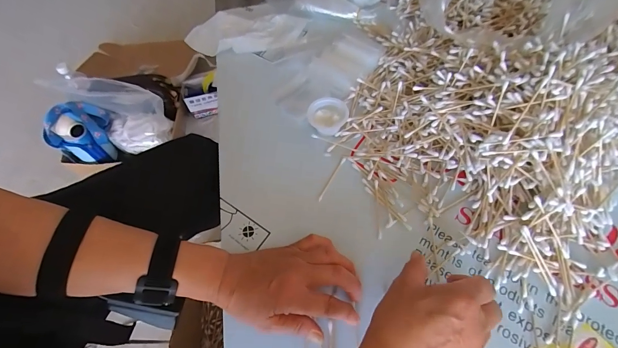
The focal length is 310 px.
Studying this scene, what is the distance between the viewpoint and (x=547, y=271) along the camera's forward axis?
32.8 cm

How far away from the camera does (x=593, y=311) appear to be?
0.32 m

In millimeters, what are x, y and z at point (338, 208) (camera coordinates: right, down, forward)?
(36, 42, 384)

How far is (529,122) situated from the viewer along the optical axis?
0.32 meters

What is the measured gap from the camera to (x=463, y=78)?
37.6cm

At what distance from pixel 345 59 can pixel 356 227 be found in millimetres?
256

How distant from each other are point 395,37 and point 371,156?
0.21 metres

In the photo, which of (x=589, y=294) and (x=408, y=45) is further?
(x=408, y=45)

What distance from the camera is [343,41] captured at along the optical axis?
0.49 meters

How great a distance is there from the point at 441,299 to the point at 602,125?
0.814ft

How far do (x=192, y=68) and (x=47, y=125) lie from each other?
46.5cm

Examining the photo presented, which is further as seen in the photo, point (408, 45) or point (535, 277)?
point (408, 45)

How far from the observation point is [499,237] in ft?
1.15

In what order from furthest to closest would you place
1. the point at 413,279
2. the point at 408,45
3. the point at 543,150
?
the point at 408,45, the point at 543,150, the point at 413,279

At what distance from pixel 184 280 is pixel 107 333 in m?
0.14

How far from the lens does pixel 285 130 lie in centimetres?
44.4

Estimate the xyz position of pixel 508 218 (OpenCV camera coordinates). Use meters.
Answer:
(0.212, 0.048, 0.337)

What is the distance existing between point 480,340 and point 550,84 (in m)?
0.25

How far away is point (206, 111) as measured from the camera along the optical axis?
1.04 metres

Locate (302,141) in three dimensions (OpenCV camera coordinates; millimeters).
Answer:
(-10, -45, 429)

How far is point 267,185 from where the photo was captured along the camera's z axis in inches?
16.10

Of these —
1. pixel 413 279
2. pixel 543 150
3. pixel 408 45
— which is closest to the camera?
pixel 413 279

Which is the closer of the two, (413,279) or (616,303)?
(413,279)
